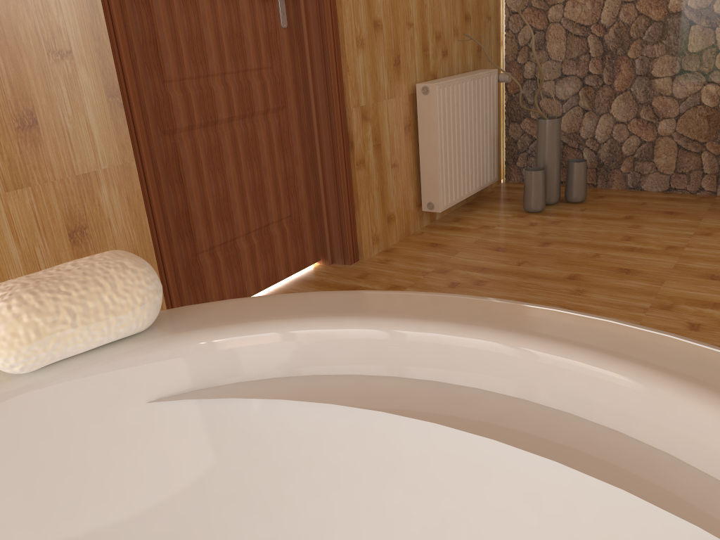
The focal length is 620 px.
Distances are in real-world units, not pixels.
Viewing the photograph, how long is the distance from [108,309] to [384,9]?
237cm

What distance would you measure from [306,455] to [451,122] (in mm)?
2550

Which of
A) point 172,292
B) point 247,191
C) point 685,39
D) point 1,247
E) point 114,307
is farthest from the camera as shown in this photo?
point 685,39

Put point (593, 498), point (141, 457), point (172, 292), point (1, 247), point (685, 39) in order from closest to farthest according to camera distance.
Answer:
point (593, 498) < point (141, 457) < point (1, 247) < point (172, 292) < point (685, 39)

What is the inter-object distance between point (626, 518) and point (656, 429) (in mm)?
83

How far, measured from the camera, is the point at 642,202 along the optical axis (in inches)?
127

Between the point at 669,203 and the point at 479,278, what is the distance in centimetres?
136

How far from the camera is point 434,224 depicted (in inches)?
125

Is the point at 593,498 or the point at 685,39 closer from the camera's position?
the point at 593,498

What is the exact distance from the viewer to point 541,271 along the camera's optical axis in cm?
247

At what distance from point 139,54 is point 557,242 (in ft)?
6.06

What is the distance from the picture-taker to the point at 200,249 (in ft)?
7.16

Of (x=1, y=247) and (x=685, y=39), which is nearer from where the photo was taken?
(x=1, y=247)

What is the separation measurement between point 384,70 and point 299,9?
0.47 metres

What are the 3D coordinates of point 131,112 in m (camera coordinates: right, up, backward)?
(-0.64, 0.44, -1.74)

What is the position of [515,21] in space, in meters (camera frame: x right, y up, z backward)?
(0.87, 1.39, -3.48)

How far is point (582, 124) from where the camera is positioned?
11.3 ft

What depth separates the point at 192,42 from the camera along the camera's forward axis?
2.03m

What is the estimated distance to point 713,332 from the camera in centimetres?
190

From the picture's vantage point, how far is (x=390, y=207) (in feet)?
9.38

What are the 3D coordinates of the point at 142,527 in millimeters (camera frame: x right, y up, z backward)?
(-210, -248, -601)

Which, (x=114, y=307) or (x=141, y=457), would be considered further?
(x=141, y=457)

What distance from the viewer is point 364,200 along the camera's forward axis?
268 cm
